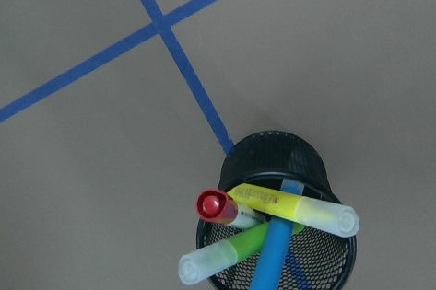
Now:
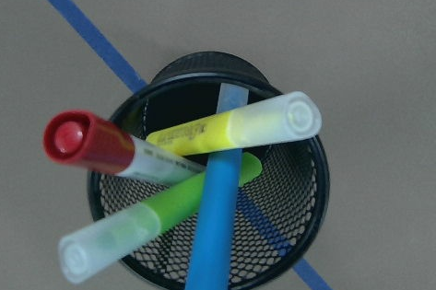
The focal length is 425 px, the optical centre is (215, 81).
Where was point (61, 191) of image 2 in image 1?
[153, 204]
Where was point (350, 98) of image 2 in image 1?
[383, 191]
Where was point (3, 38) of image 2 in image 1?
[141, 88]
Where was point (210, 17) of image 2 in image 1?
[292, 108]
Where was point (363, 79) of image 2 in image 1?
[397, 180]
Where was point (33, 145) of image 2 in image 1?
[142, 167]
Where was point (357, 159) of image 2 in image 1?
[378, 237]
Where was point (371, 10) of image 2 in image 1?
[415, 131]
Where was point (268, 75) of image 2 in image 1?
[325, 159]
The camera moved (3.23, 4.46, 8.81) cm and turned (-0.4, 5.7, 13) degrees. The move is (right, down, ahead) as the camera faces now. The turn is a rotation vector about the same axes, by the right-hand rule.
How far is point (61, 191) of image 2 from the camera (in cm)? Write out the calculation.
Match in image 1: (153, 204)
Lens distortion: small
Without the rotation = (153, 204) rotated by (0.4, -5.7, -13) degrees = (139, 219)
Shift in x = 139 - 61 = 78 px
Pixels from centre = 139 - 215 = -76 px
Depth = (focal length × move right - pixels from centre × move ahead) / shift = (425 × 3.23 - (-76) × 8.81) / 78 = (1372.75 - (-669.56)) / 78 = 2042.31 / 78 = 26.2 cm
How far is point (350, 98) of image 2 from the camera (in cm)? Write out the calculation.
Match in image 1: (383, 191)
Lens distortion: small
Without the rotation = (383, 191) rotated by (0.4, -5.7, -13) degrees = (355, 150)
Shift in y = 150 - 98 = 52 px
Pixels from centre = 150 - 81 = 69 px
Depth = (focal length × move down - pixels from centre × move ahead) / shift = (425 × 4.46 - 69 × 8.81) / 52 = (1895.5 - 607.89) / 52 = 1287.61 / 52 = 24.8 cm
